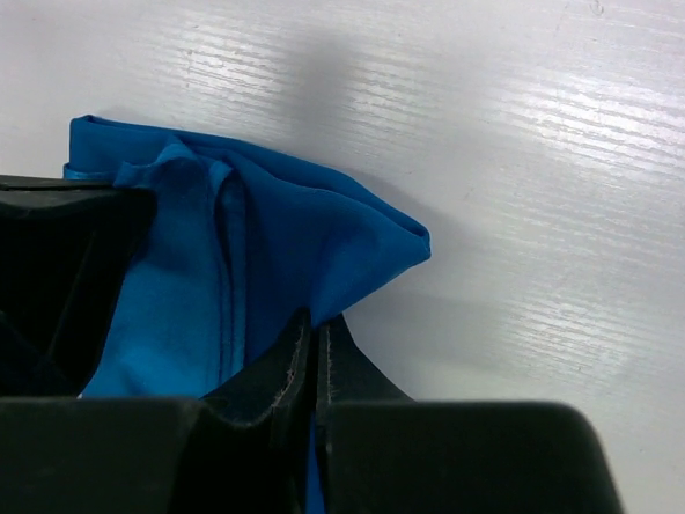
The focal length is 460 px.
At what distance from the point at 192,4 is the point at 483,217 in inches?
5.05

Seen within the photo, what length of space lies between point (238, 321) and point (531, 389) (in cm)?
11.4

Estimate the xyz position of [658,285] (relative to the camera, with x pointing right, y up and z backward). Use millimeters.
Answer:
(104, -9, -151)

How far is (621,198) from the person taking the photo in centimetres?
14.7

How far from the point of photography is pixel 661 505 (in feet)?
0.557

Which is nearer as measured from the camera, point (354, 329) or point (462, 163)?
point (462, 163)

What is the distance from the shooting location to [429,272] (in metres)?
0.167

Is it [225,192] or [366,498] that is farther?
[225,192]

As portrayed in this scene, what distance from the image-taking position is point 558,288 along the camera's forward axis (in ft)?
0.520

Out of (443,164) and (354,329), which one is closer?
(443,164)

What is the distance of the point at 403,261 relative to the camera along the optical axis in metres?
0.136

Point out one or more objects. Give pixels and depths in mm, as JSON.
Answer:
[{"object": "napkin", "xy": [287, 232], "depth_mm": 165}]

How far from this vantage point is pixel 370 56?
15.3 centimetres

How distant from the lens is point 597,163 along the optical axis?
0.146 m

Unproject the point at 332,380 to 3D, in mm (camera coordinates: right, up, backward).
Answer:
(-2, -23, -86)

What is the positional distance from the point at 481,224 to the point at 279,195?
0.071m

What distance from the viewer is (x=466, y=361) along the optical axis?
17.3 cm

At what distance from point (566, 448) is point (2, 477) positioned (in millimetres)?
39
